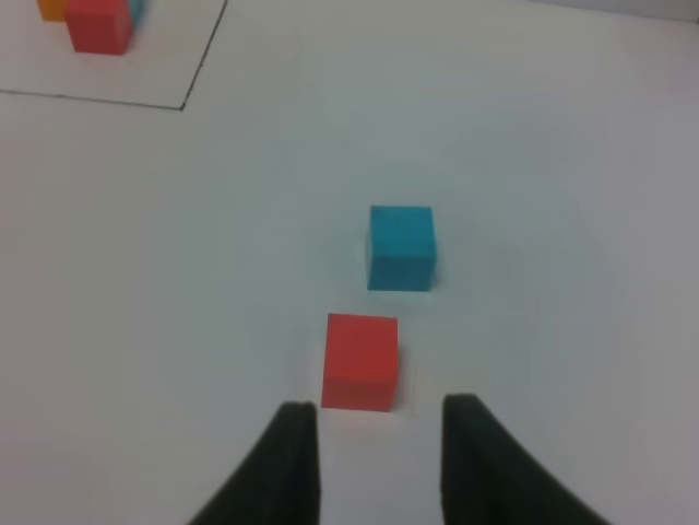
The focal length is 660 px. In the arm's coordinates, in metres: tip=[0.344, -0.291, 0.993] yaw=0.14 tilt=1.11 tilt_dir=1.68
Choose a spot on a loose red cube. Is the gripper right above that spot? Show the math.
Loose red cube: at (360, 362)
Where the gripper would land: below the image
Offset right in the image ≈ 0.023 m
Offset up in the image ≈ 0.140 m
Image right, in the arm's axes = (cos(yaw), sin(yaw)) = (cos(0.14), sin(0.14)) = (0.990, 0.140)
Image up, in the arm's axes = (-sin(yaw), cos(yaw)) = (-0.140, 0.990)
Move = offset right × image right + offset up × image up = 0.023 × (0.990, 0.140) + 0.140 × (-0.140, 0.990) = (0.003, 0.142) m
Goal = tip + move = (0.344, -0.291) + (0.003, 0.142) = (0.347, -0.149) m
Length of the move = √(0.003² + 0.142²) = 0.142 m
Lined up (within 0.02 m)? 0.142 ≥ 0.02, so no
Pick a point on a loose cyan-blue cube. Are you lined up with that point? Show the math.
Loose cyan-blue cube: at (401, 247)
Where the gripper would land: below the image
Offset right in the image ≈ 0.050 m
Offset up in the image ≈ 0.219 m
Image right, in the arm's axes = (cos(yaw), sin(yaw)) = (cos(0.14), sin(0.14)) = (0.990, 0.140)
Image up, in the arm's axes = (-sin(yaw), cos(yaw)) = (-0.140, 0.990)
Move = offset right × image right + offset up × image up = 0.050 × (0.990, 0.140) + 0.219 × (-0.140, 0.990) = (0.019, 0.224) m
Goal = tip + move = (0.344, -0.291) + (0.019, 0.224) = (0.363, -0.067) m
Length of the move = √(0.019² + 0.224²) = 0.225 m
Lined up (within 0.02 m)? 0.225 ≥ 0.02, so no
